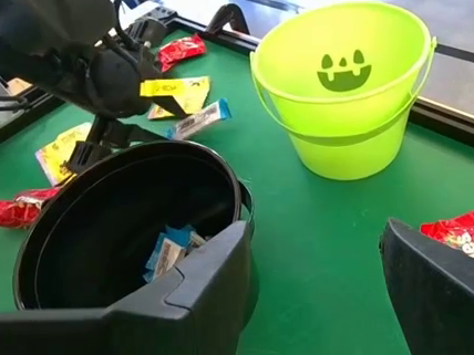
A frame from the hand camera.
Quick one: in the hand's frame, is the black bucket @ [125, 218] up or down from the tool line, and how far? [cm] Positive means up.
-8.4

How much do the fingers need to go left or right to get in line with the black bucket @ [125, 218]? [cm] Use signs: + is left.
14.5

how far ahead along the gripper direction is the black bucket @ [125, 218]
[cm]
17.1

